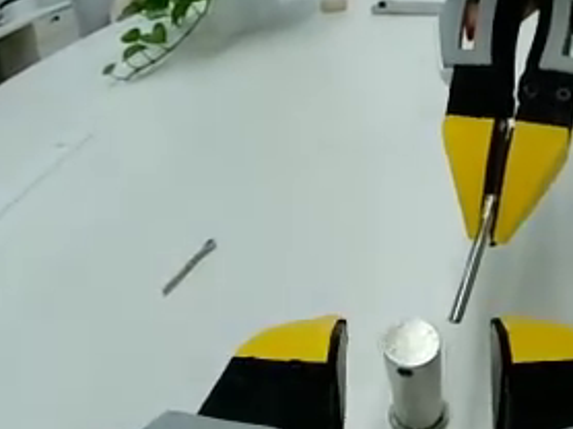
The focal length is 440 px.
Say which is more distant from the camera: the pin near [413, 378] or the point at [376, 31]. -> The point at [376, 31].
Say which is more distant from the camera: the point at [246, 211] or the point at [174, 300]. -> The point at [246, 211].
Say which is more distant from the camera: the point at [122, 232] or the point at [258, 42]. -> The point at [258, 42].
Say which is more distant from the camera: the point at [559, 339] or the point at [279, 54]. -> The point at [279, 54].
Estimate the true distance between the pin near [413, 378] and the point at [376, 31]. I need it in mm. -> About 618 mm.
